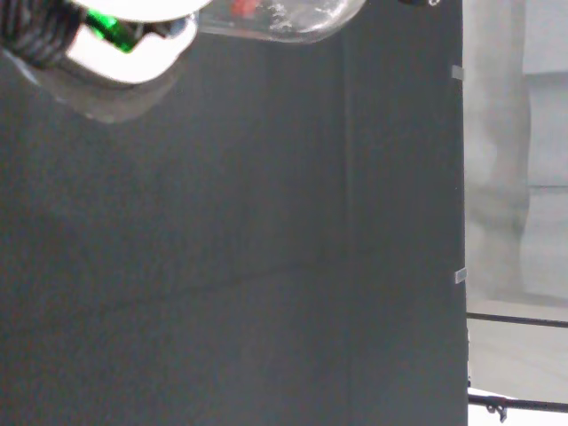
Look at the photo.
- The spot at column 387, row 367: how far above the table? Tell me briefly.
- The spot at column 387, row 367 is 0.0 centimetres above the table.
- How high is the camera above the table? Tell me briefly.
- The camera is 29.9 centimetres above the table.
